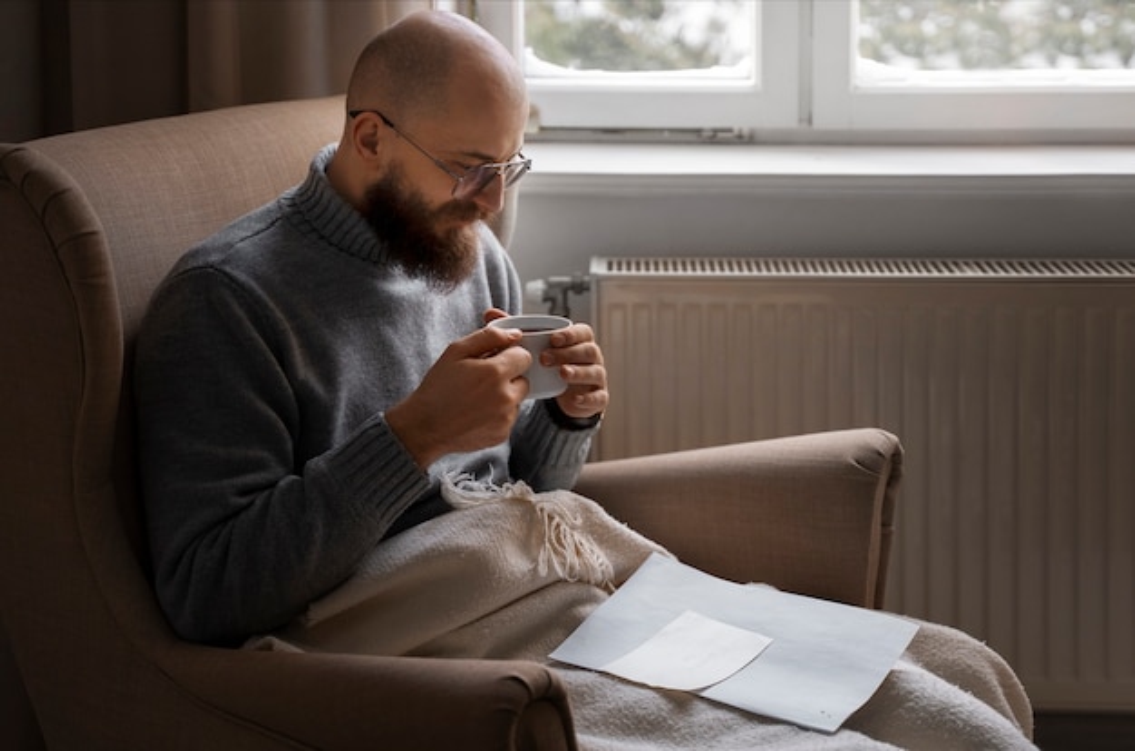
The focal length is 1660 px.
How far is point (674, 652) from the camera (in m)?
1.657
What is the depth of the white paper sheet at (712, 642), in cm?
170.0
